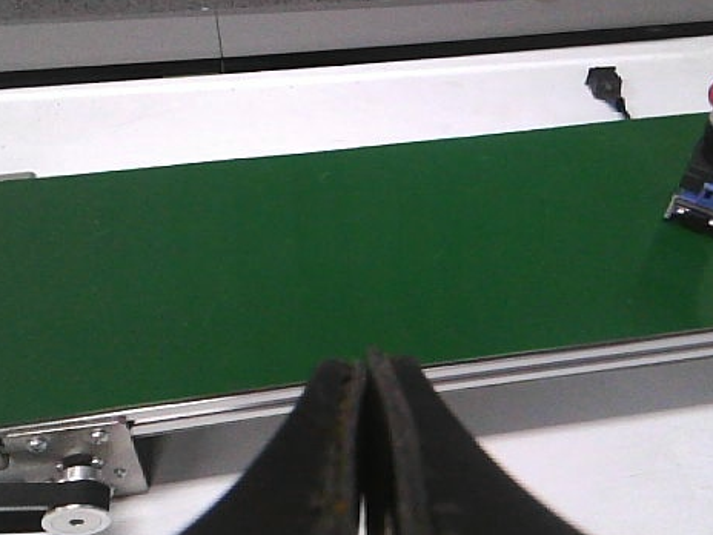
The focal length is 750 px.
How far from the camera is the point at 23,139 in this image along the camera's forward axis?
52.7 cm

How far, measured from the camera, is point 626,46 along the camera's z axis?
615 mm

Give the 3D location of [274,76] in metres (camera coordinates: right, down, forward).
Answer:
(-0.064, -0.149, 0.581)

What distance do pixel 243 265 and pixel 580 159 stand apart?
0.20m

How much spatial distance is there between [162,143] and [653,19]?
406 millimetres

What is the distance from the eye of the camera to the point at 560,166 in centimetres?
41.6

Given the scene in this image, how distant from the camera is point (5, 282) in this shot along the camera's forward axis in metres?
0.36

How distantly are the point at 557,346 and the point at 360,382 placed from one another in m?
0.25

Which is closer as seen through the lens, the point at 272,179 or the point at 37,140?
the point at 272,179

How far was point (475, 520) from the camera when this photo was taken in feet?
0.23

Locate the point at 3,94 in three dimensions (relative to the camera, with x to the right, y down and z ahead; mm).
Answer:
(-261, -128, 558)

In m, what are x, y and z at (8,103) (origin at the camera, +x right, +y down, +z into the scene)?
(-0.254, -0.120, 0.552)

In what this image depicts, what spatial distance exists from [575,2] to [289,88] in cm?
23.4

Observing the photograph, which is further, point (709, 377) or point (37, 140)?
point (37, 140)

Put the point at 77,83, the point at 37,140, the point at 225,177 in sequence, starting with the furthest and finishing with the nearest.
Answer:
1. the point at 77,83
2. the point at 37,140
3. the point at 225,177

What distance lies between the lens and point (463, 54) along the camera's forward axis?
60.5 centimetres

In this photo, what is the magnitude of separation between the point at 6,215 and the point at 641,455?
34.3cm

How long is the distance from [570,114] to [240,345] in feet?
1.11

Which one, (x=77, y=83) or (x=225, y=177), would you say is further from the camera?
(x=77, y=83)

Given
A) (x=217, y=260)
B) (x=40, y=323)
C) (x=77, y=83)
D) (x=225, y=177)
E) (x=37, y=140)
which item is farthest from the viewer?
(x=77, y=83)

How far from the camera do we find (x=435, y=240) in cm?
38.0

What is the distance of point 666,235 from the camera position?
1.256 feet

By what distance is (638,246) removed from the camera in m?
0.38
